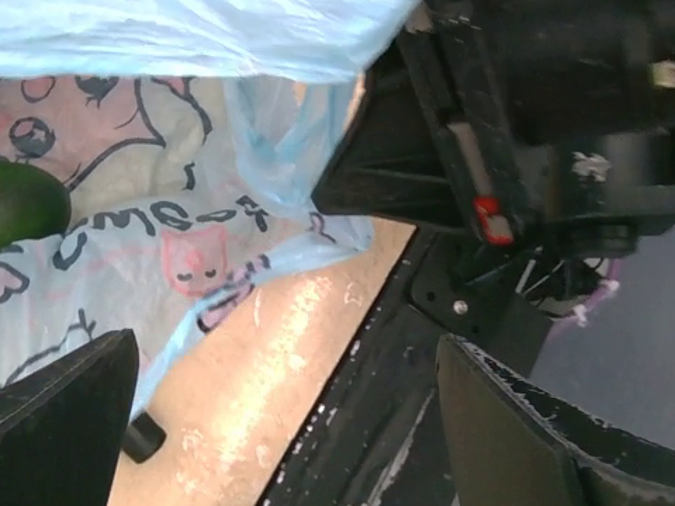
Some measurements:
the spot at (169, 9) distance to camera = 15.1 centimetres
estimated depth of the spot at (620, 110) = 17.2 centimetres
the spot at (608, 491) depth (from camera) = 6.4 centimetres
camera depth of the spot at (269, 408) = 36.2 centimetres
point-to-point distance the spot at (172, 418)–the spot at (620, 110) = 27.7 centimetres
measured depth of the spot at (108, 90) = 34.1 centimetres
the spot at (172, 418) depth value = 34.0 centimetres
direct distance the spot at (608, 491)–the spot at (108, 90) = 34.1 centimetres
